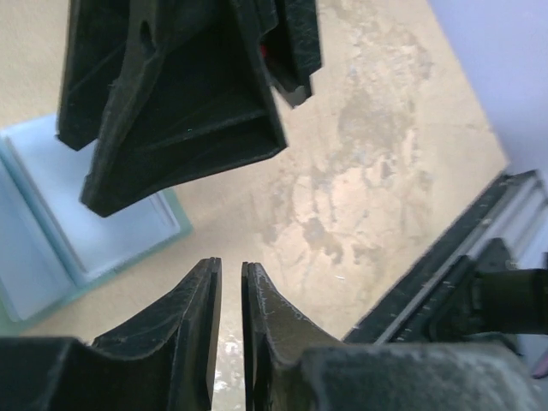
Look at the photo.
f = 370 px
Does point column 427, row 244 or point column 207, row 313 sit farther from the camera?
point column 427, row 244
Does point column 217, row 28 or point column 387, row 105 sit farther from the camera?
point column 387, row 105
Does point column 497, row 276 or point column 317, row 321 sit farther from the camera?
point column 497, row 276
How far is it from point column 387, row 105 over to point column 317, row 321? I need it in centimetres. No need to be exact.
approx. 26 centimeters
